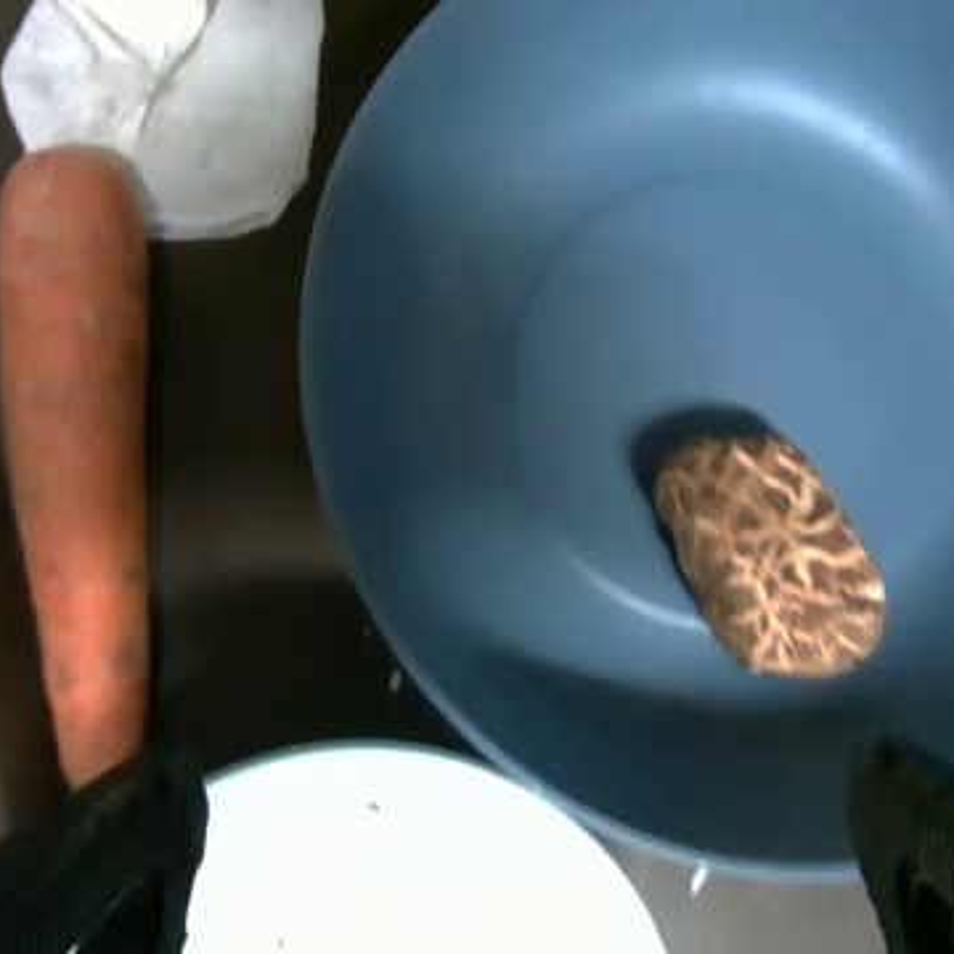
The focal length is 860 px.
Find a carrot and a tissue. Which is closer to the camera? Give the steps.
Carrot: pixel (67, 221), depth ≈ 17.2 cm
Tissue: pixel (173, 80), depth ≈ 19.2 cm
Compare the depths: 17.2 < 19.2
Closer: carrot
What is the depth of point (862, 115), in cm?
21.5
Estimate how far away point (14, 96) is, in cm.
18.8
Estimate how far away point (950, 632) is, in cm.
20.8
